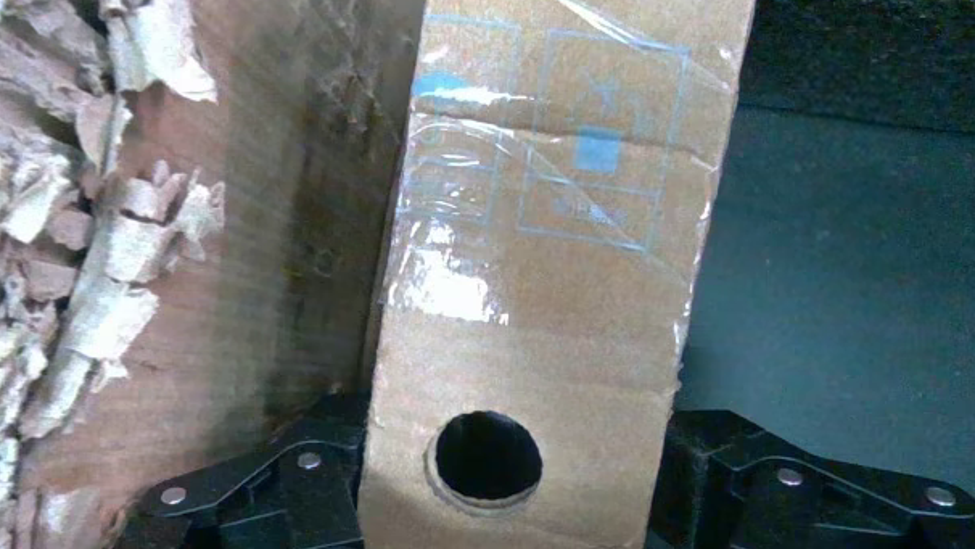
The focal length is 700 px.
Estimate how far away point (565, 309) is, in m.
0.123
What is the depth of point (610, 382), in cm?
12.3
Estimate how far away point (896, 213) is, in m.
0.290
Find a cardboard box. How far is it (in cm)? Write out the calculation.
Pixel: (573, 107)
Opposite edges: (385, 293), (683, 340)
Size in the image = sqrt((683 - 385)^2 + (340 - 293)^2) = 302 px
Real size ≈ 5.3 cm
Depth = focal length * real size / size in the image = 700 * 5.3 / 302 = 12.3 cm
